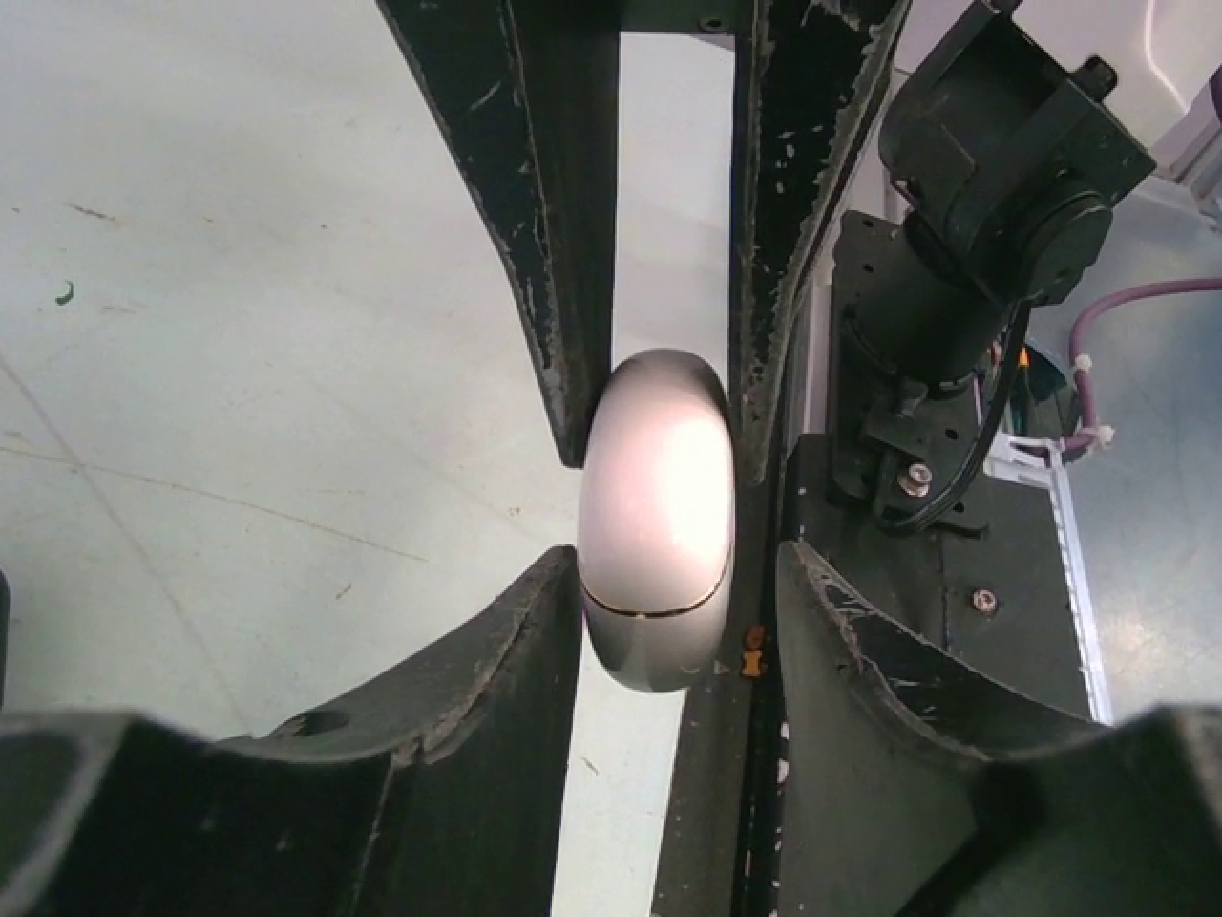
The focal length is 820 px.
Could you tell me the width of the white charging case (centimeters)? -> 2 cm
How long would the white charging case be if I held it up to a ruler (centimeters)? -> 5 cm
Checking: how far is the white charging case from my camera right now (centimeters)? -> 11 cm
